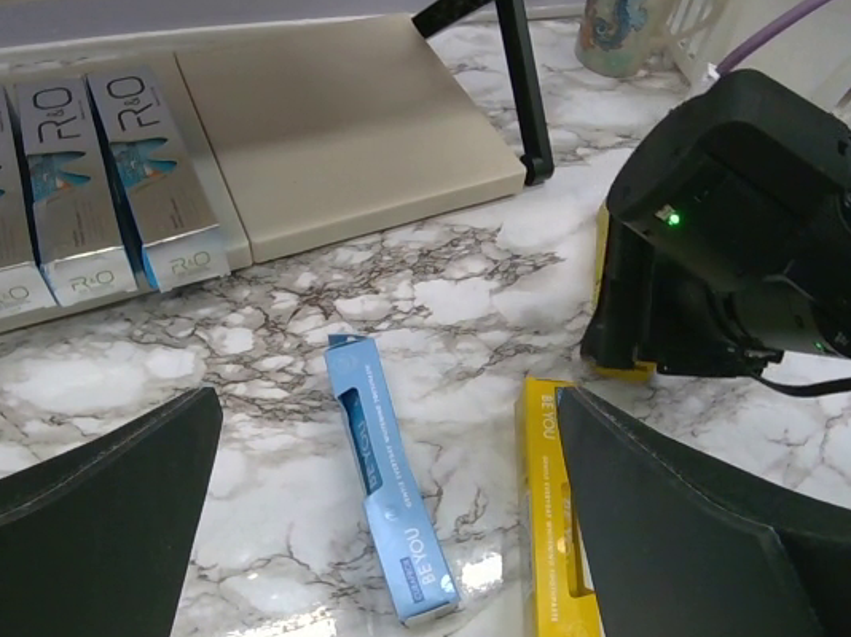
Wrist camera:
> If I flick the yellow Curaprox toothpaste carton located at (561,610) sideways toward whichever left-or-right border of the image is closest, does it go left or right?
Right.
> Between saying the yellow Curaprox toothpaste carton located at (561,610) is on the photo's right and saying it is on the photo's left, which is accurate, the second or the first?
The first.
